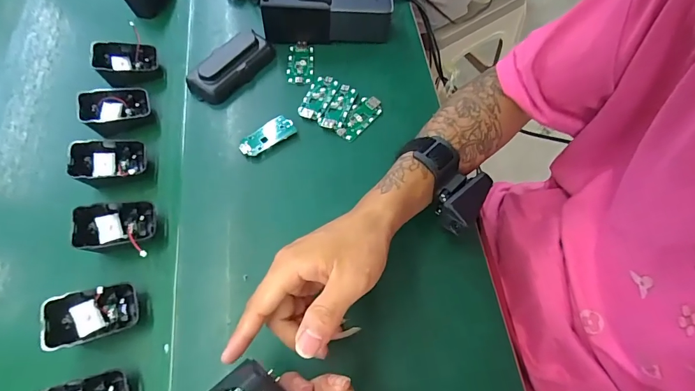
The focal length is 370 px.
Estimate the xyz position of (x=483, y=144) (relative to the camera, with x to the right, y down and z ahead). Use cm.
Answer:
(13.1, -4.9, 35.9)

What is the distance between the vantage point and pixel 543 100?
34.8 centimetres

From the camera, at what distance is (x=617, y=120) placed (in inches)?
12.68

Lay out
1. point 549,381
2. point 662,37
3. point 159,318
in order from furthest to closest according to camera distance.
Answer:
point 549,381 → point 159,318 → point 662,37

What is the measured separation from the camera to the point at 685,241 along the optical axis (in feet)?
0.827

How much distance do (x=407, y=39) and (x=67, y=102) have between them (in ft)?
1.414

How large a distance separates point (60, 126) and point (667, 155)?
588 millimetres

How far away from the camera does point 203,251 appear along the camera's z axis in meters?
0.377

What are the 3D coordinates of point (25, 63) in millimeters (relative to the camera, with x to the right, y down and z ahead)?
(-417, -172, 485)

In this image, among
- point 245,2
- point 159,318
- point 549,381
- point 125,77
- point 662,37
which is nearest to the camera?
point 662,37

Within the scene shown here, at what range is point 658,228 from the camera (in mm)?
280

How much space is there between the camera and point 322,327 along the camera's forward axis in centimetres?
24.6

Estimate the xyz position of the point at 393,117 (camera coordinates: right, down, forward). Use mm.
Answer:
(53, -91, 437)

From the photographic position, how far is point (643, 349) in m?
0.303

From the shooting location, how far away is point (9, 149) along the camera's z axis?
1.411 ft

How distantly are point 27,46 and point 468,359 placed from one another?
662 mm

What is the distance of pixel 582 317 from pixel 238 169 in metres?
0.382

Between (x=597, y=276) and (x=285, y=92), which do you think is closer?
(x=597, y=276)

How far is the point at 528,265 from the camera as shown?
42.1 centimetres

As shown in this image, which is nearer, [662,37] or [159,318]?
[662,37]

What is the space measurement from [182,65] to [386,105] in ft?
0.901

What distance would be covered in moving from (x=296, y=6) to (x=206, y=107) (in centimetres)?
15.8
